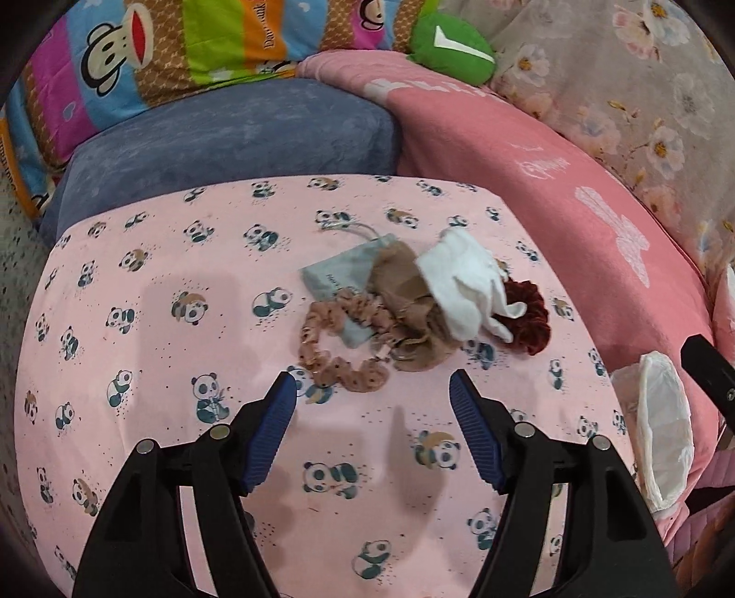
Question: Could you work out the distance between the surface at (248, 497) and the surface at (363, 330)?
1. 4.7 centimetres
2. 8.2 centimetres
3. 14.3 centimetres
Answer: 3

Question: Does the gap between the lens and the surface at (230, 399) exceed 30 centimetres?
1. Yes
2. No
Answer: 2

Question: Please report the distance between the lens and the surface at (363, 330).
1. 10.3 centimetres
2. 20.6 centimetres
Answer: 2

